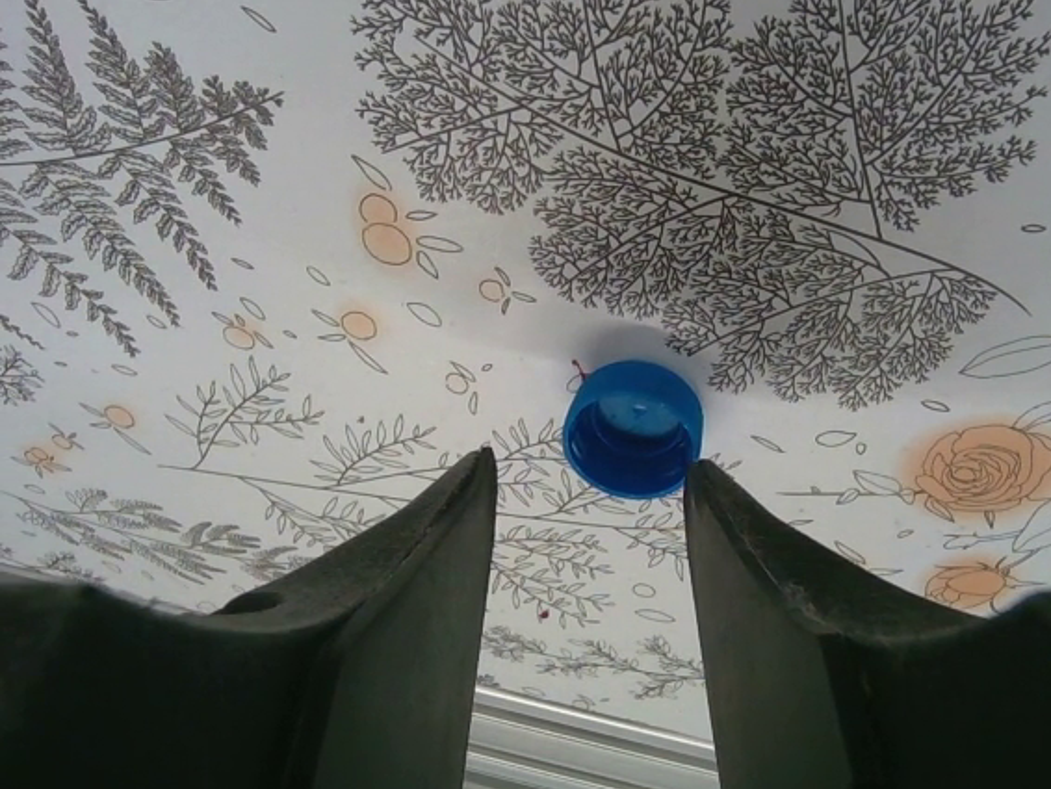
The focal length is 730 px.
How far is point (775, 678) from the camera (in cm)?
7.2
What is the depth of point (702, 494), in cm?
12.0
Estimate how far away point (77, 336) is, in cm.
19.0
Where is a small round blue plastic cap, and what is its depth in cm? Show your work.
Location: (634, 420)
Opposite edges: (604, 491), (665, 370)
Apparent size = √((665 - 604)² + (491 - 370)²) = 136 px
Real size ≈ 3.1 cm
Distance = focal length × real size / apparent size = 730 × 3.1 / 136 = 16.6 cm
